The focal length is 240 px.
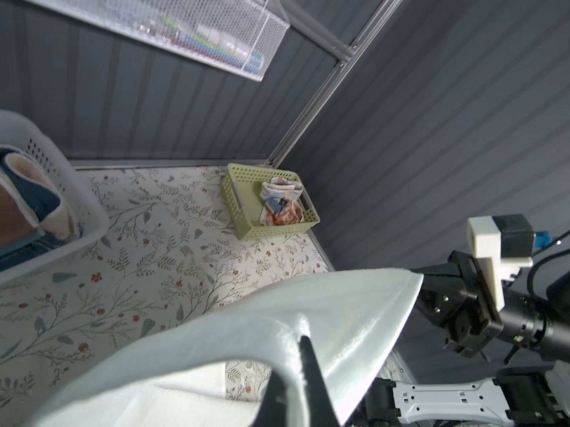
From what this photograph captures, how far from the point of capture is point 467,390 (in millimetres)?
446

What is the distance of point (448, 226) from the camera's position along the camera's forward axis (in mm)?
651

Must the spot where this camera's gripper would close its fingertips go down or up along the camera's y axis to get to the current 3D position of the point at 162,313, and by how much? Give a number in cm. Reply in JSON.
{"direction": "down", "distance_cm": 13.3}

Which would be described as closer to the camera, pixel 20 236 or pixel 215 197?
pixel 20 236

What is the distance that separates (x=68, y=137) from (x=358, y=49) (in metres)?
0.779

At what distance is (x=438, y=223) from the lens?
0.667 m

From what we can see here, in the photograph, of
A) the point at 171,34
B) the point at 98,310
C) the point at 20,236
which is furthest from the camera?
the point at 98,310

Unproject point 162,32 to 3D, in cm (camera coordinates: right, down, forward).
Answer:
(-17.1, -23.8, 34.4)

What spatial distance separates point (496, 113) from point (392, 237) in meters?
0.394

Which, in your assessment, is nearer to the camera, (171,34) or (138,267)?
(171,34)

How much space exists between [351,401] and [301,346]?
0.104 feet

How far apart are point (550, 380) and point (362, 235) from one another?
0.511 metres

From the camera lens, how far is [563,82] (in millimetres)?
478

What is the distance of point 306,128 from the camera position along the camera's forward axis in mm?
915

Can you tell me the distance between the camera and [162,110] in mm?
584

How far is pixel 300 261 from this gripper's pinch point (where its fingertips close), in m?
0.694

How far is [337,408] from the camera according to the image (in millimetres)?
87

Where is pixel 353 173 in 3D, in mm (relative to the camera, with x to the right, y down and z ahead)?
(238, -127, 815)

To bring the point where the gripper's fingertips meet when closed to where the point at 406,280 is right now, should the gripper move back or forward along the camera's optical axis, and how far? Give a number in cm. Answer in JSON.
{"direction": "forward", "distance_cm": 5.5}

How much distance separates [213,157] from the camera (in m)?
0.825

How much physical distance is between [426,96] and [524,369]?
614mm

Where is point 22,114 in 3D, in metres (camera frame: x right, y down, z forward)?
(-0.467, -0.166, 0.447)

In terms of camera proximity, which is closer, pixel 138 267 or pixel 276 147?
pixel 138 267

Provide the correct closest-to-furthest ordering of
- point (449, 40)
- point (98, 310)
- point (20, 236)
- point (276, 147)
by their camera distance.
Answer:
point (20, 236) → point (98, 310) → point (449, 40) → point (276, 147)

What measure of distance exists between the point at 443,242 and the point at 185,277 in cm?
68.6

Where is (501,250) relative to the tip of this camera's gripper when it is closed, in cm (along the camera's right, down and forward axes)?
(20.3, -1.8, 12.6)

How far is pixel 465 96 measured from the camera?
0.586 metres
